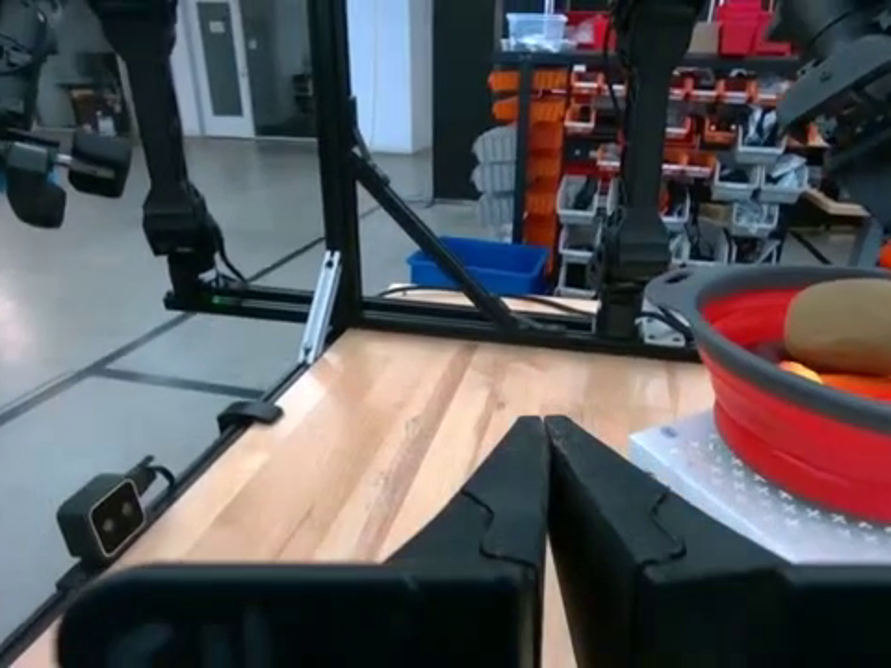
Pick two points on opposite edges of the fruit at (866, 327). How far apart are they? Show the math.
Physical size ≈ 4.7 cm
Endpoints: (866, 279), (866, 373)
Apparent size = 373 − 279 = 94 px
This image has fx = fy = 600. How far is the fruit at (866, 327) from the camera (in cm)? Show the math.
Depth = focal length × physical size ÷ apparent size = 600 × 4.7 ÷ 94 = 30.0 cm
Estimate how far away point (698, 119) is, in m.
2.125
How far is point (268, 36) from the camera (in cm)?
573.6
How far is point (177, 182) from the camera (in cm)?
76.1
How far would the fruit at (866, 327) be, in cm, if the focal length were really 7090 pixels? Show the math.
Depth = focal length × physical size ÷ apparent size = 7090 × 4.7 ÷ 94 = 354.5 cm
